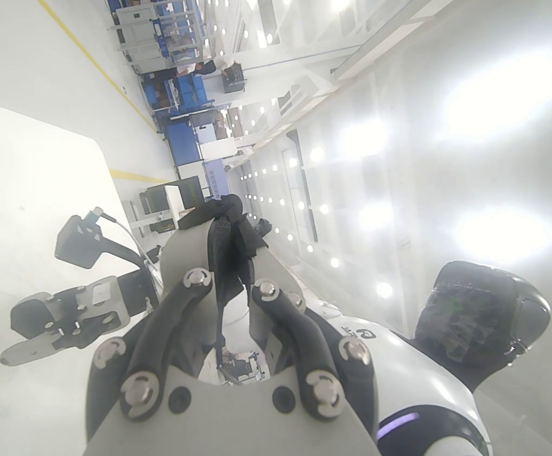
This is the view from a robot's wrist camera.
How far from the camera would you say pixel (222,2) is? Report lengths in m. Tell me briefly. -> Estimated at 4.90 m.
Where along the depth axis is pixel (32,88), counting from the camera? Report lengths in m. Tell me briefly. -> Looks like 1.44 m.
Pixel (494,151): more than 5.7 m from the lens or not? Write 1 for yes and 0 for no. -> 0
What's the camera's distance to pixel (345,5)? Report lengths in m. Tell me briefly. -> 4.20 m or so.
How far is pixel (407,5) beyond pixel (3,301) as seen from the camera? Report lengths in m. Answer in a sentence. -> Pixel (407,5) sits 3.16 m further back.
What's the depth of pixel (343,102) in this frame? Report lengths in m. Tell me briefly. -> Estimated at 4.86 m.
Distance from pixel (32,88) to pixel (407,5)? Report lengths in m. Answer in a sentence. -> The distance is about 4.35 m.
